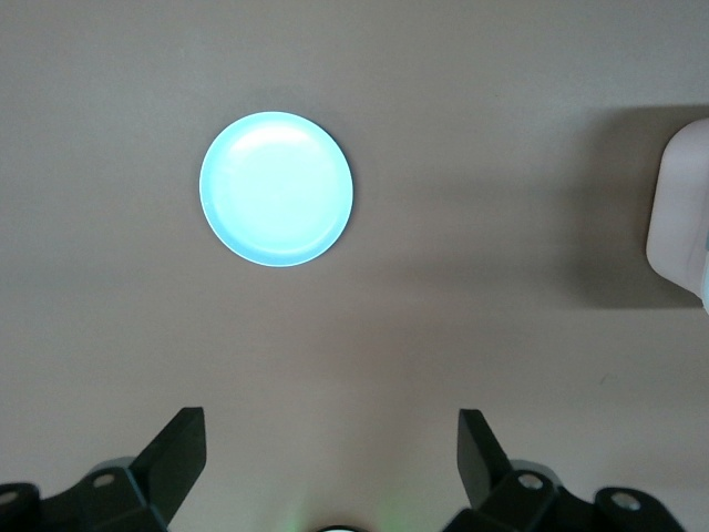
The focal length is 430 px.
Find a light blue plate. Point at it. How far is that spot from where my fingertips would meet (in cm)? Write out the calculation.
Where the fingertips would meet: at (331, 433), depth ≈ 16.4 cm
Light blue plate: at (274, 177), depth ≈ 52.4 cm
Ahead = object depth − fingertip depth = 52.4 − 16.4 = 36.0 cm
Right of the fingertips ≈ -9.2 cm
Down from the fingertips ≈ -17.6 cm
Total distance = √(ahead² + right² + down²) = √(36.0² + (-9.2)² + (-17.6)²) = 41.1 cm
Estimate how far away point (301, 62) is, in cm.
49.3
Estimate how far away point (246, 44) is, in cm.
48.9
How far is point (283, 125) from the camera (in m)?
0.50
